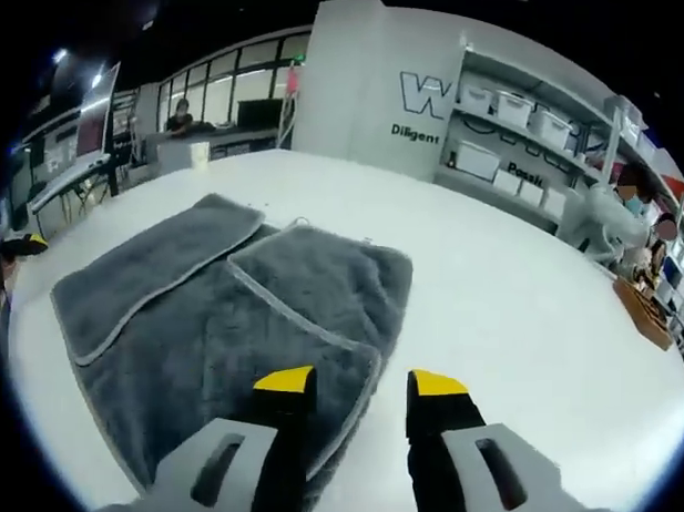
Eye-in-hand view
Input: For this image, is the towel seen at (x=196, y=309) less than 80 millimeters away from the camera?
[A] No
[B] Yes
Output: [A]
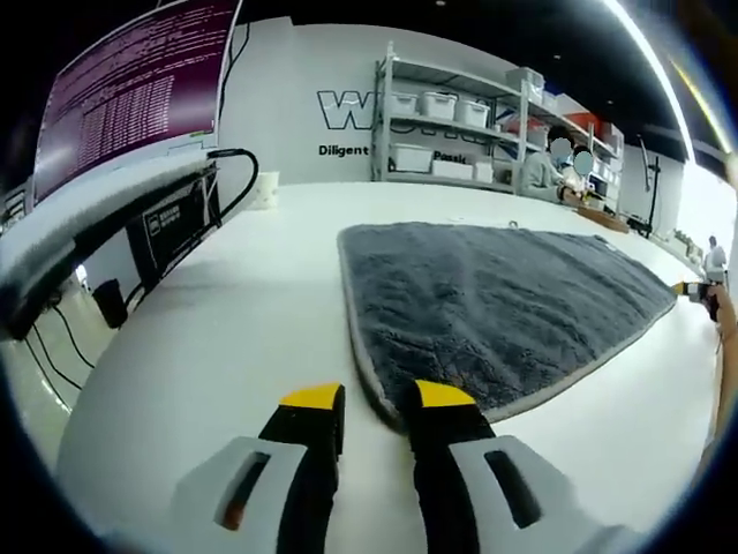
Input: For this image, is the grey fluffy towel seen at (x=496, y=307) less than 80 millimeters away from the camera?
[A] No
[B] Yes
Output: [A]
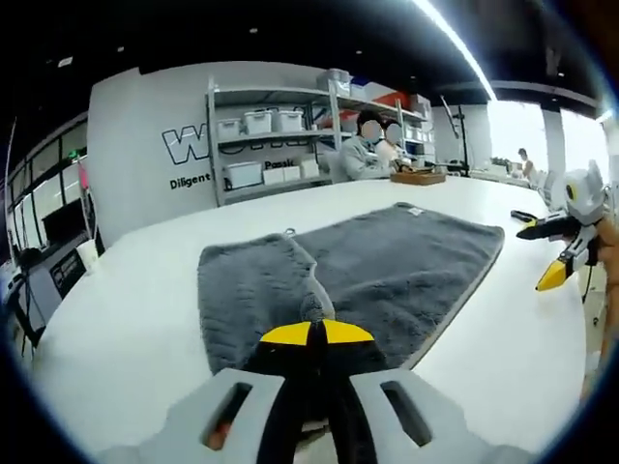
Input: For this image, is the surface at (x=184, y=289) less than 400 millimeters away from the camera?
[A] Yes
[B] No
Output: [A]
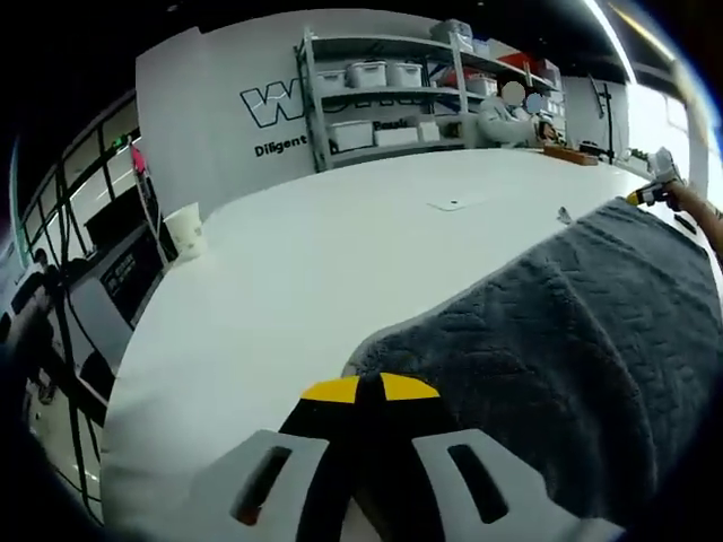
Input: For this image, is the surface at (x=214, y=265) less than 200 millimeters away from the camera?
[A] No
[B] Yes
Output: [A]
